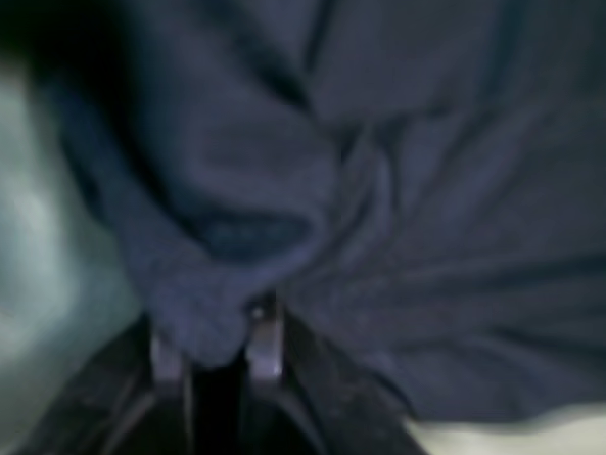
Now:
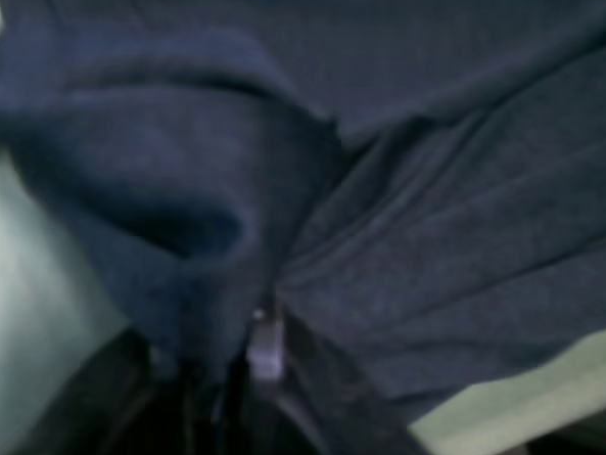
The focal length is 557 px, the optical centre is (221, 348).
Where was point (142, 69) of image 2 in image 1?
out of view
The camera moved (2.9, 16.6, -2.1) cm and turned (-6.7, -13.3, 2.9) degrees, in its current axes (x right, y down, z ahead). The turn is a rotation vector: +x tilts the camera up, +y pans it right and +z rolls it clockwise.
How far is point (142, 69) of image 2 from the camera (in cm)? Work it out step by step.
Same point in image 1: out of view, so can't triangulate
Estimated depth ≈ 14.1 cm
